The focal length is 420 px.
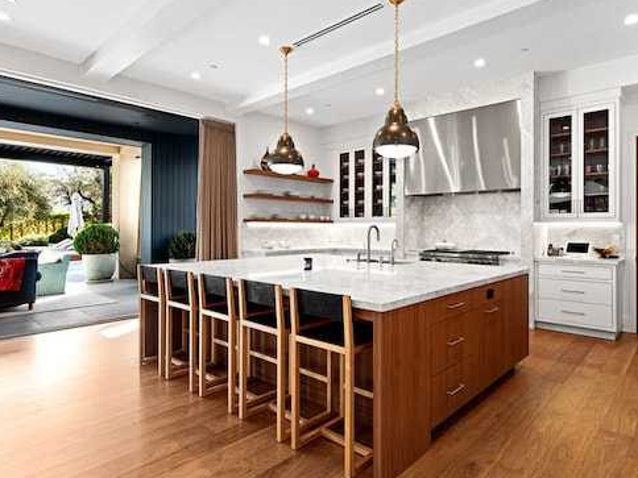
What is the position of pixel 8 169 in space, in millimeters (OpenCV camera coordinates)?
(-8237, -1874, 11861)

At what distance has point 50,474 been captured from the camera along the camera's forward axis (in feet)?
7.03

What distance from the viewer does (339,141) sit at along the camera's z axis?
736 cm

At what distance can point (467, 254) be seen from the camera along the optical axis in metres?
5.27

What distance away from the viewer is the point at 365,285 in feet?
8.02

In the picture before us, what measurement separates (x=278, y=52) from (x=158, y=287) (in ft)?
8.98

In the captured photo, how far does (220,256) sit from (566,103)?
4.97 metres

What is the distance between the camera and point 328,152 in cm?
758

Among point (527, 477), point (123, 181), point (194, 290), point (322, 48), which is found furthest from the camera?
point (123, 181)

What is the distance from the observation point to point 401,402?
200 cm

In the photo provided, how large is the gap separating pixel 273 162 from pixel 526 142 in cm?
304

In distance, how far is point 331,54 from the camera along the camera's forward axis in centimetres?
452

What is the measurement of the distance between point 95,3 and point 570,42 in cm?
436

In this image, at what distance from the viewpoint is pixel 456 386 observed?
2434 millimetres

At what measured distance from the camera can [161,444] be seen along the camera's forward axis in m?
2.39

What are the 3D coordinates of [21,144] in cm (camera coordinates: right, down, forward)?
(-598, -193, 896)

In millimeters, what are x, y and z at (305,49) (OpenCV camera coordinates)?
(-135, -2005, 4420)

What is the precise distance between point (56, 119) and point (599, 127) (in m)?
8.15

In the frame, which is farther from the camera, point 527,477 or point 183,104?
point 183,104

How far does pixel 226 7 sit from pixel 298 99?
2.43 metres

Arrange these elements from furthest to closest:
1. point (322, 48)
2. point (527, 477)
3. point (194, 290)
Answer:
point (322, 48), point (194, 290), point (527, 477)

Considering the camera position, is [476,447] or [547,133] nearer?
[476,447]

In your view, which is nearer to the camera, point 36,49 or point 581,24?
point 581,24
